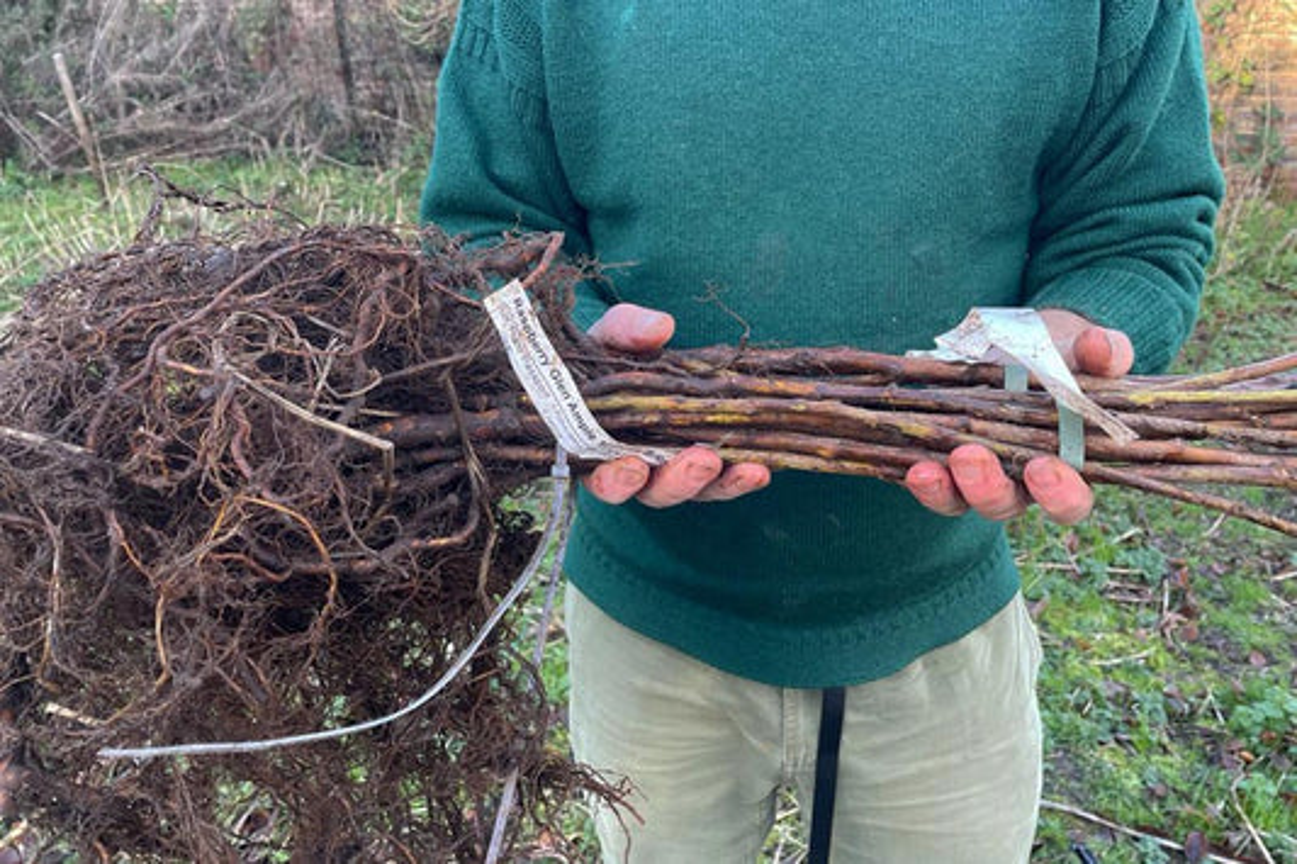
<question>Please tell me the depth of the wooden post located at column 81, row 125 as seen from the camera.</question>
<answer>13.6 feet</answer>
